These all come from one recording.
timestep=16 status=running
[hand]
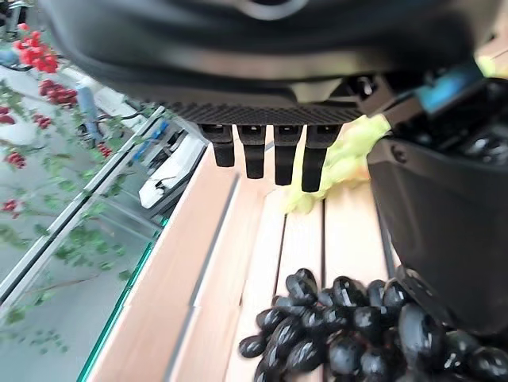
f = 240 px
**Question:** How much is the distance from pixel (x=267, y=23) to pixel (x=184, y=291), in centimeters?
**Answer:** ~26.1 centimetres

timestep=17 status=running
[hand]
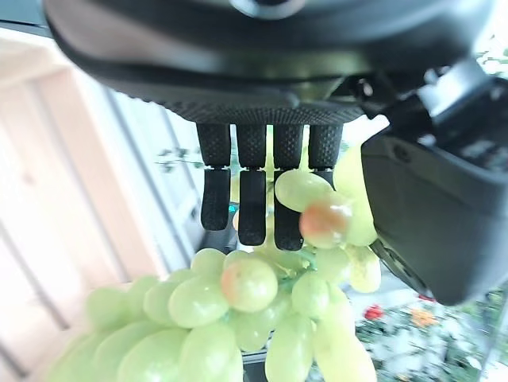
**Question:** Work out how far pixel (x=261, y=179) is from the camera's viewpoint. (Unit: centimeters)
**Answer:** ~12.0 centimetres

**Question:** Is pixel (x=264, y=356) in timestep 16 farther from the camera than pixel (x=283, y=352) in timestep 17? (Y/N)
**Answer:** Y

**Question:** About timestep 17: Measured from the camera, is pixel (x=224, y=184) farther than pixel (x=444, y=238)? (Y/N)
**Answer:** Y

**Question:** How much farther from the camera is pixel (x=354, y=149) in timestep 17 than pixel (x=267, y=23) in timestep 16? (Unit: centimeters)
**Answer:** 4.8 centimetres

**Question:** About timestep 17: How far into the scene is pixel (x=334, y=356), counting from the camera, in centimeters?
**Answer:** ~10.6 centimetres

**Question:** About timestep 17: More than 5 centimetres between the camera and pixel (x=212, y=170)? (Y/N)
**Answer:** Y

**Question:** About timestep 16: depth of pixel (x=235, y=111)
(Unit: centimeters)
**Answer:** ~7.2 centimetres

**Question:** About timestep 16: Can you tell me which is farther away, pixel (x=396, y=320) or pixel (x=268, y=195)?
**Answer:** pixel (x=268, y=195)

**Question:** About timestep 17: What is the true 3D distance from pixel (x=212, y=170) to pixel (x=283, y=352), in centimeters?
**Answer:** ~8.6 centimetres

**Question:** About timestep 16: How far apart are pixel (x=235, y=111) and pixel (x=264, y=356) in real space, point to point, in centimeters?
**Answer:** ~19.6 centimetres

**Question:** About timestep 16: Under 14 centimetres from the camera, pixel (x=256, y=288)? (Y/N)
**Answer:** N

